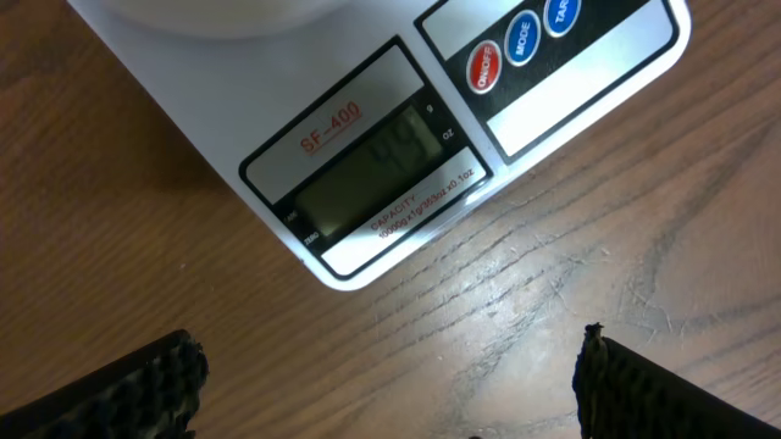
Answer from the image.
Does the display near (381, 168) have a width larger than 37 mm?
nope
